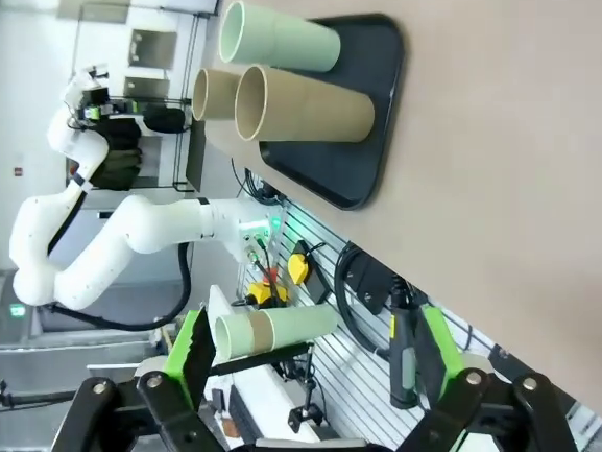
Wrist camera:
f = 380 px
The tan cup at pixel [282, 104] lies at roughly 15.0 inches from the camera.
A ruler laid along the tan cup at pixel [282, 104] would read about 6.6 inches.
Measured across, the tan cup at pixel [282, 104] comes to 2.8 inches.
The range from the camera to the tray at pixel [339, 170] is 20.9 inches.
